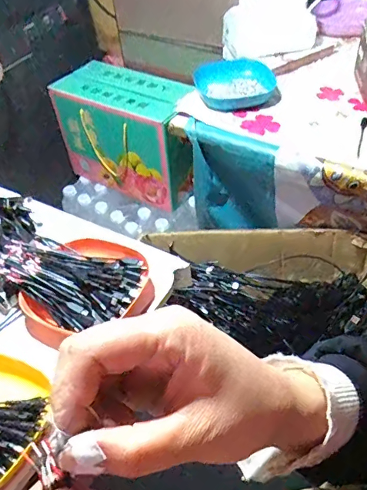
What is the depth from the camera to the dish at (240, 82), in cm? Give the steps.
Edges: (196, 90), (275, 76)
Physical span across the view ~ 14.4 cm
Span in pixels = sqrt((275 - 196)**2 + (90 - 76)**2) = 80 px
Focal length ~ 440 px
Distance from the camera = focal length * physical span / span in pixels = 440 * 14.4 / 80 = 79.2 cm
